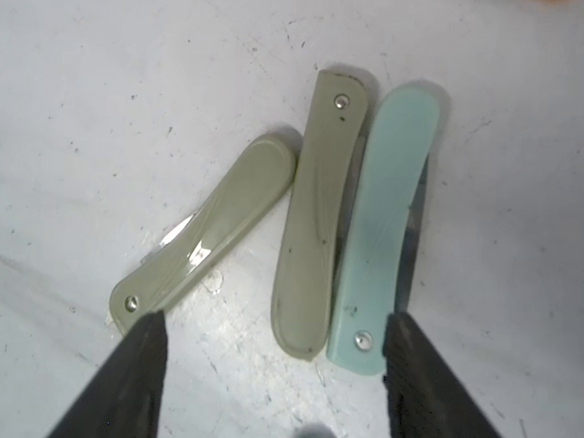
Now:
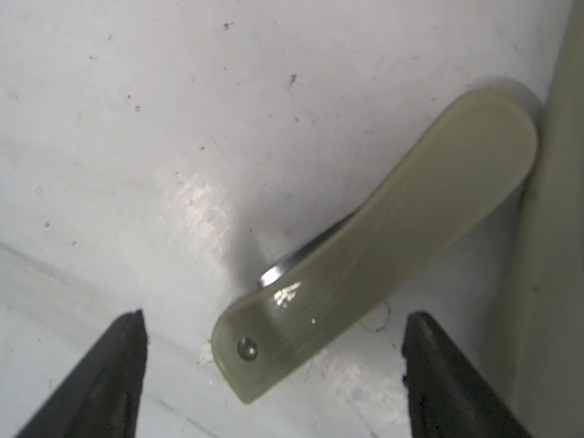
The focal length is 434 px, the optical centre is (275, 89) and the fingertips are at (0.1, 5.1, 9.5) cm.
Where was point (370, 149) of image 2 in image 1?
[214, 173]
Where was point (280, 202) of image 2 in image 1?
[159, 209]
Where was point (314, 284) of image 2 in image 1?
[174, 260]
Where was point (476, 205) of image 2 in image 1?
[260, 202]
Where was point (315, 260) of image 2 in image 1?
[173, 242]
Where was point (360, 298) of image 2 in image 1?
[201, 267]
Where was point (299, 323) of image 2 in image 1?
[164, 287]
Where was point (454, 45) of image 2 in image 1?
[260, 107]
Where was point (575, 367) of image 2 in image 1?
[312, 298]
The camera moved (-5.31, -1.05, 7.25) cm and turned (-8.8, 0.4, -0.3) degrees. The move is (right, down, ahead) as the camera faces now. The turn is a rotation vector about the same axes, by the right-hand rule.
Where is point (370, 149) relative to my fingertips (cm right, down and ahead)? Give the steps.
Match in image 1: (214, 173)
Lens distortion: small
Without the rotation = (214, 173) rotated by (8.8, -0.4, 0.3) degrees = (212, 105)
Parallax in x = 212 - 370 = -158 px
Pixels from centre = 212 - 275 = -63 px
Depth = (focal length * move right - pixels from centre * move ahead) / parallax = (434 * (-5.31) - (-63) * 7.25) / (-158) = (-2304.54 - (-456.75)) / (-158) = -1847.79 / (-158) = 11.7 cm
Right of the camera = (x - centre x) * depth / focal length = (370 - 275) * 11.7 / 434 = 2.6 cm
Down from the camera = (y - centre y) * depth / focal length = (149 - 89) * 11.7 / 434 = 1.6 cm
From the fingertips = (right, down, depth) - fingertips = (2.6, 1.6, 11.7) - (0.1, 5.1, 9.5) = (2.5, -3.5, 2.2) cm
Between the fingers? no
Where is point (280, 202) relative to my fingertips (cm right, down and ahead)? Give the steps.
Match in image 1: (159, 209)
Lens distortion: small
Without the rotation = (159, 209) rotated by (8.8, -0.4, 0.3) degrees = (159, 139)
Parallax in x = 159 - 280 = -121 px
Pixels from centre = 159 - 275 = -116 px
Depth = (focal length * move right - pixels from centre * move ahead) / parallax = (434 * (-5.31) - (-116) * 7.25) / (-121) = (-2304.54 - (-841)) / (-121) = -1463.54 / (-121) = 12.1 cm
Right of the camera ≈ 0.1 cm
Down from the camera ≈ 3.0 cm
From the fingertips = (right, down, depth) - fingertips = (0.1, 3.0, 12.1) - (0.1, 5.1, 9.5) = (0.0, -2.1, 2.6) cm
Between the fingers? no
